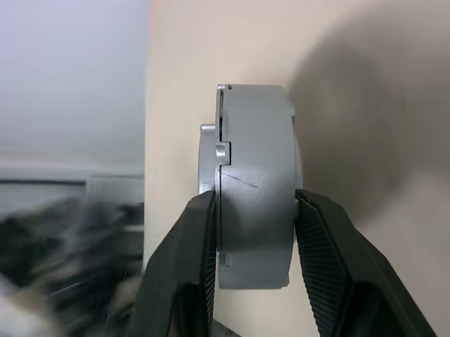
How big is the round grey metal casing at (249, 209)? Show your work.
Real size ≈ 7.2 cm
Edge pixels: (249, 85), (249, 288)
Size in pixels = 288 − 85 = 203 px
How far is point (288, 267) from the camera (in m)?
0.091
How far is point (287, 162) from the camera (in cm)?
8.4
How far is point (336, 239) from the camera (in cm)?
6.6
